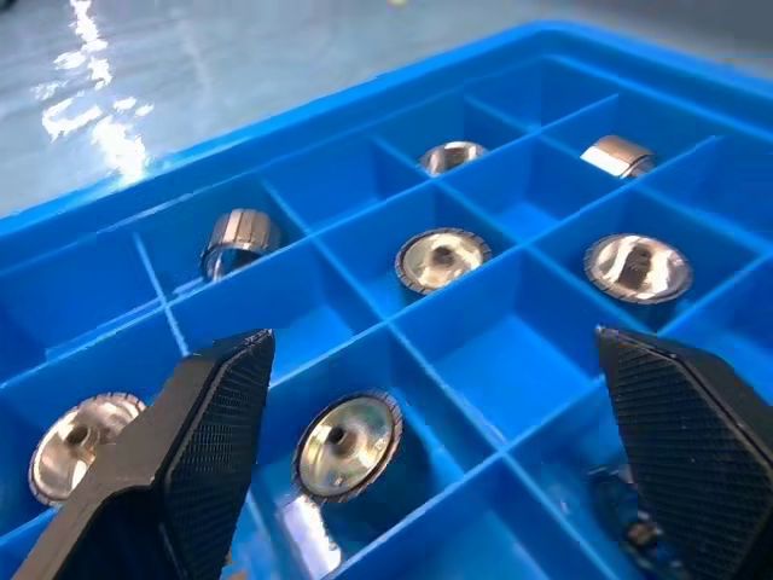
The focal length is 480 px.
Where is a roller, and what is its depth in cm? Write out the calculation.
Position in the image: (348, 444)
Edges: (304, 490), (391, 403)
Size in the image = √((391 - 304)² + (490 - 403)²) = 123 px
True size ≈ 3.4 cm
Distance from the camera = focal length × true size / size in the image = 480 × 3.4 / 123 = 13.3 cm
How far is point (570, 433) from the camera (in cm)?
13.5
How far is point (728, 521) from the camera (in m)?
0.06
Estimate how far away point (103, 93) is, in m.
0.40
